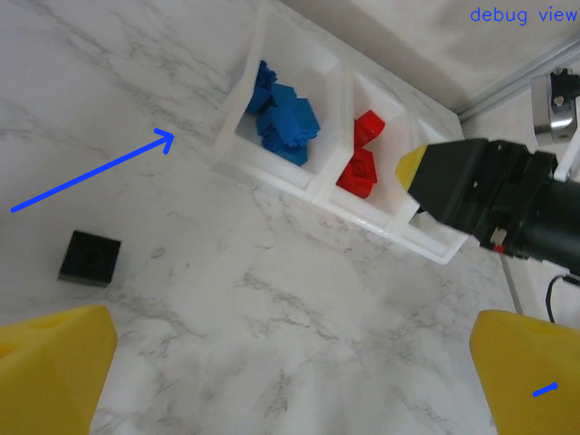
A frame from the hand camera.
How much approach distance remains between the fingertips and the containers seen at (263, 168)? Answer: 10.2 inches
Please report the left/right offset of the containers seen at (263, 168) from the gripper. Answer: 1.2 inches left
